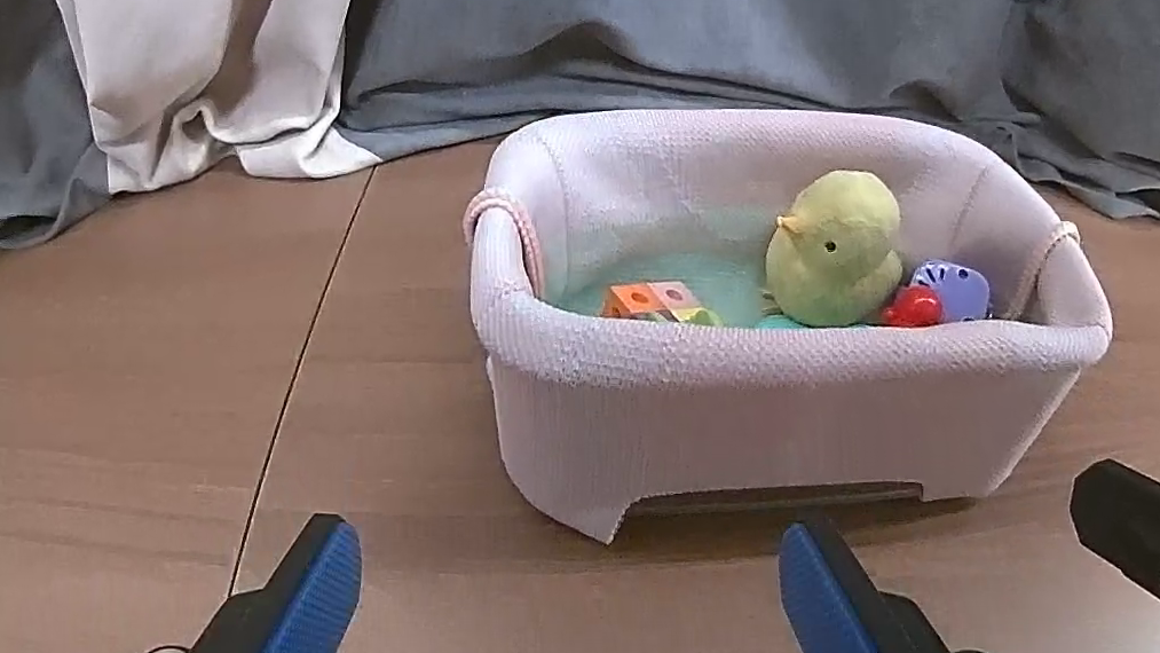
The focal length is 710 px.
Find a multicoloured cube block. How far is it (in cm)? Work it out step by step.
Location: (664, 303)
Edges: (604, 297), (698, 303)
Span in the image = √((698 − 604)² + (303 − 297)²) = 94 px
Physical span ≈ 4.4 cm
Distance = focal length × physical span / span in the image = 710 × 4.4 / 94 = 33.2 cm
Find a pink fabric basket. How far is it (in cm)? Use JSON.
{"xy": [750, 415], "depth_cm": 21.0}
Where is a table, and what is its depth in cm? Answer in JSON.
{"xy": [109, 415], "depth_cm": 32.3}
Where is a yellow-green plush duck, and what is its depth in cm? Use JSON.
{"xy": [836, 251], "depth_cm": 26.2}
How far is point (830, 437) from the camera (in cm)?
22.3
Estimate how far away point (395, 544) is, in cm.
27.1
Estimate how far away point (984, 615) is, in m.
0.232
